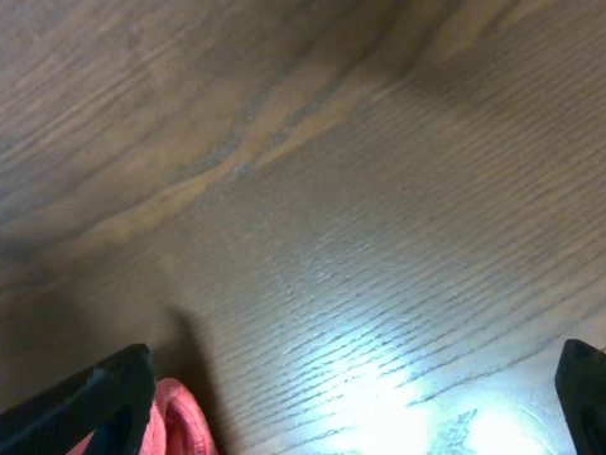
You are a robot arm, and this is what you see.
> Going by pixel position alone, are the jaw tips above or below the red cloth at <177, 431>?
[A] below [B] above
[B]
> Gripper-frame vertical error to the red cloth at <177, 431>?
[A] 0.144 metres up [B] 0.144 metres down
[B]
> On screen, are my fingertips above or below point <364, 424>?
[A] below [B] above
[B]
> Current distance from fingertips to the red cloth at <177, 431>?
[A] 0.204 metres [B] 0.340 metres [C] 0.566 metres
[A]
